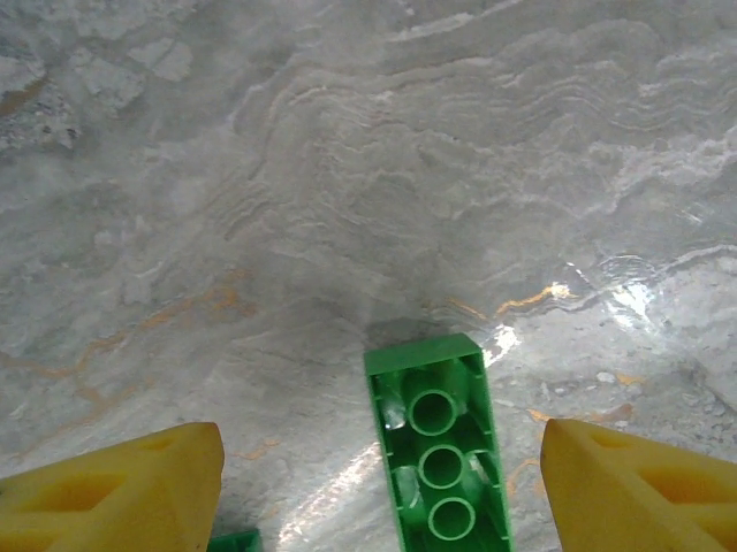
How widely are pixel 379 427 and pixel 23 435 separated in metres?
0.109

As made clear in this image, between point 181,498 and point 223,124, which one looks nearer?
point 181,498

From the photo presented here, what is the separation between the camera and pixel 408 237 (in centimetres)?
13.7

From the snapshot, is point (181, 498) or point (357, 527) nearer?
point (181, 498)

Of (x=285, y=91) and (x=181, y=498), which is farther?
(x=285, y=91)

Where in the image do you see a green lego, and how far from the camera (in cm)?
(438, 460), 12.9 cm

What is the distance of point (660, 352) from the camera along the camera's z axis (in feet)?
0.480

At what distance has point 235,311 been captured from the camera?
0.447 ft

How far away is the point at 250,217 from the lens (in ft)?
0.438

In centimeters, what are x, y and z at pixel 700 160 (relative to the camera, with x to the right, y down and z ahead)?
(10.3, -3.7, 14.0)

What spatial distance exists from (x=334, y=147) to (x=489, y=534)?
4.87 inches

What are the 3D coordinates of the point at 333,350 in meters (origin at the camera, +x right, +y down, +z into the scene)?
(-0.013, 0.023, 0.140)

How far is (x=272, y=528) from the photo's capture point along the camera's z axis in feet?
0.475

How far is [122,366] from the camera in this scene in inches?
5.34

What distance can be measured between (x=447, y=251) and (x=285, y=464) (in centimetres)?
8.4

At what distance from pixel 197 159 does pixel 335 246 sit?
1.86 inches

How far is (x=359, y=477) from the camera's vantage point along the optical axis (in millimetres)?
145

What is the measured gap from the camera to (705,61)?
13.7cm
